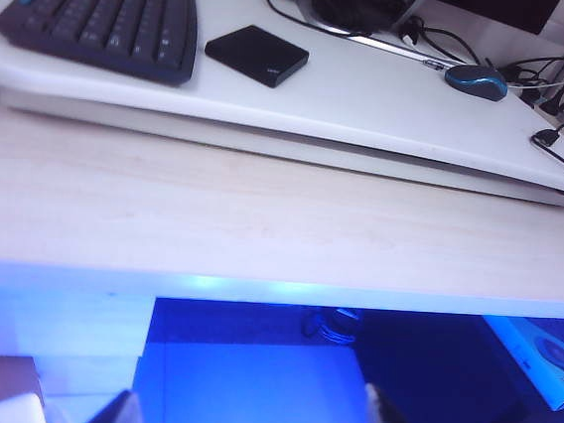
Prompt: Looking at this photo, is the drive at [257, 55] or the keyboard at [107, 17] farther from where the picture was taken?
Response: the drive

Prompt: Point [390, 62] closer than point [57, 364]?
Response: no

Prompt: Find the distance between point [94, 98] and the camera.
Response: about 35.3 centimeters

